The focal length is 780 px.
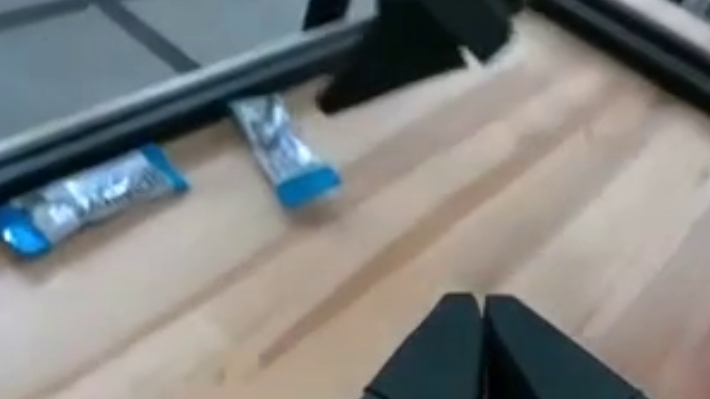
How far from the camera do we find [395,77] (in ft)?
1.202

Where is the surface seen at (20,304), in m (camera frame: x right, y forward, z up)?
(-0.139, 0.335, -0.044)

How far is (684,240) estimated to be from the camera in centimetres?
47.8

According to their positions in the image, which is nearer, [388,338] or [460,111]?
[388,338]

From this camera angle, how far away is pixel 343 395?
1.104 feet

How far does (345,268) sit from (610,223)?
0.603 feet

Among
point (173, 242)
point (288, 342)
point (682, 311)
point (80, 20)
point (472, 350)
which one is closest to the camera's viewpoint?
point (472, 350)

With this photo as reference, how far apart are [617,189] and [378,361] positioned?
234 mm

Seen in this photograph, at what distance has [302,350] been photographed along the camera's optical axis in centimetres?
35.1

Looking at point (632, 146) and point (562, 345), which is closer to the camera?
point (562, 345)

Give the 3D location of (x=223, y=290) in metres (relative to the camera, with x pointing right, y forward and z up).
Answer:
(-0.060, 0.365, -0.042)

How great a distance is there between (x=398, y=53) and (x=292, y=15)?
6.624 ft

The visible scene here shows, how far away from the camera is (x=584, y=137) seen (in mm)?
540

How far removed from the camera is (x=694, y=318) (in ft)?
1.396

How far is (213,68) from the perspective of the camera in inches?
18.79

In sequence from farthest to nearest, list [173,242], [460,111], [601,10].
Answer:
[601,10] > [460,111] > [173,242]

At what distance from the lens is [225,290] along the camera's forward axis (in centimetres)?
36.5

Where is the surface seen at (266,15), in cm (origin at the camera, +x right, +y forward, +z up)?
(-25.1, 228.0, 53.5)

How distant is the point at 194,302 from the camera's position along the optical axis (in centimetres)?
35.6

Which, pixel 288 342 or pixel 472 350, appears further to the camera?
pixel 288 342

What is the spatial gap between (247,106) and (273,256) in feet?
0.344

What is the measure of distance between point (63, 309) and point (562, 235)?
274mm

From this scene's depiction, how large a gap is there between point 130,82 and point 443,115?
4.948ft
